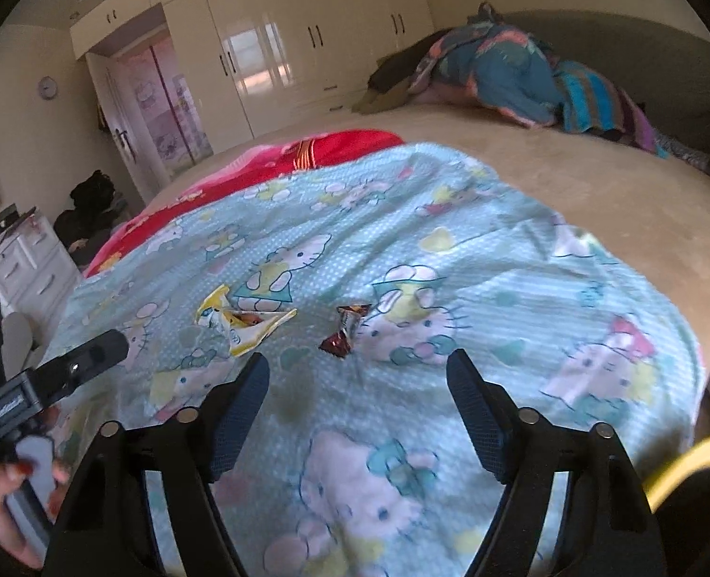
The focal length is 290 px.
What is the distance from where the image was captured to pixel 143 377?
25.0 centimetres

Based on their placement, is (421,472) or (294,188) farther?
(294,188)

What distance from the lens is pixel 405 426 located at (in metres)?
0.174

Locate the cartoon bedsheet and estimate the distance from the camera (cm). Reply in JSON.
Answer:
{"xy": [519, 288], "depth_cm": 22.8}

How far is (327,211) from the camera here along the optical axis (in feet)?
1.412

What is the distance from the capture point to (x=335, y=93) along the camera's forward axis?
88.69 inches

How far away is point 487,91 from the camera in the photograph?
2.143 ft

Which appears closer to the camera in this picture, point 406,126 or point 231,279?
point 231,279

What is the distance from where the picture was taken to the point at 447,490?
13.5 cm

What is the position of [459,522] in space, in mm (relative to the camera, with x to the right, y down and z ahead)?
(59, 132, 117)

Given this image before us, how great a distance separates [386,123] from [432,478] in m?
1.155

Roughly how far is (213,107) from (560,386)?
2871 mm

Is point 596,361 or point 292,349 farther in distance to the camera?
point 292,349

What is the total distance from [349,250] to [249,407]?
0.794 ft

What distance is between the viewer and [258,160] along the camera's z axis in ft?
2.481

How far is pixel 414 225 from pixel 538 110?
766 mm

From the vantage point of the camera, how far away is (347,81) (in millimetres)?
2206

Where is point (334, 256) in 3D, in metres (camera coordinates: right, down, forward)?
(-0.022, -0.034, 0.315)
